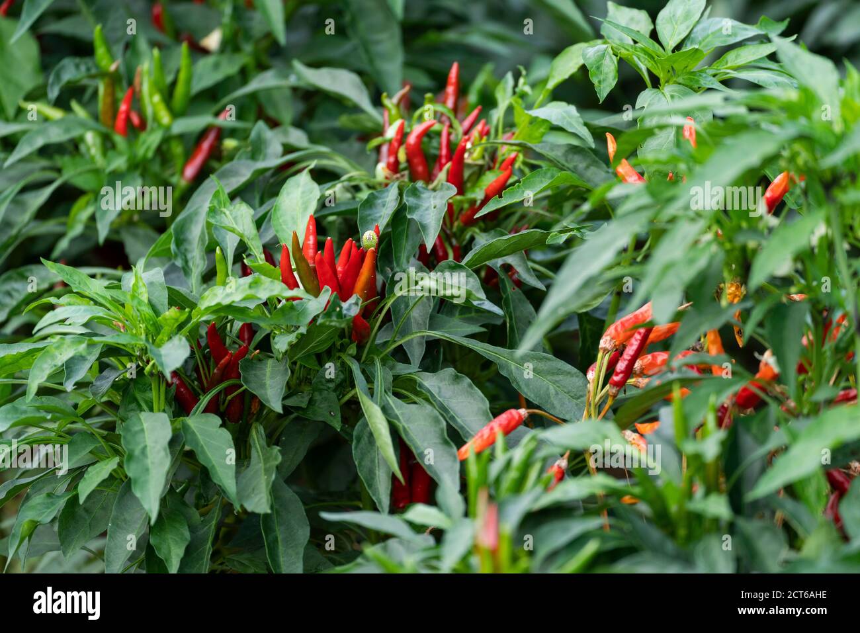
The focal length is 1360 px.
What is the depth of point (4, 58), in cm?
103.9
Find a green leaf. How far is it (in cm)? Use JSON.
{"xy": [375, 418], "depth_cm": 67.1}
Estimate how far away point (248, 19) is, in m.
1.07
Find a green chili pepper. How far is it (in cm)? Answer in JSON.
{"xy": [182, 83], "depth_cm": 97.8}
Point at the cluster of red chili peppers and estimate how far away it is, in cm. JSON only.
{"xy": [443, 160], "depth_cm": 83.2}
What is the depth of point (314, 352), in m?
0.71
